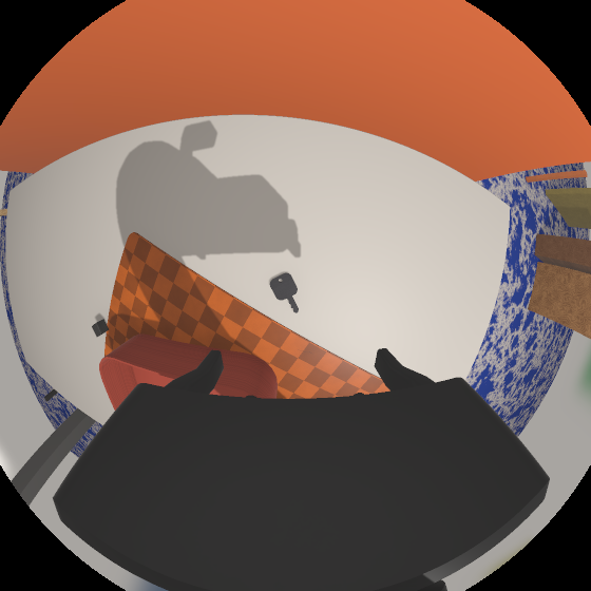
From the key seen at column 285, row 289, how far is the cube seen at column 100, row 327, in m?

0.294 m

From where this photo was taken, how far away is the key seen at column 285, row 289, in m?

0.226 m

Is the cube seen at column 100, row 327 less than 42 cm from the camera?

Yes

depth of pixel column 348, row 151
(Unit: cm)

19.1 cm

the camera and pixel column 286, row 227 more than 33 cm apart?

No

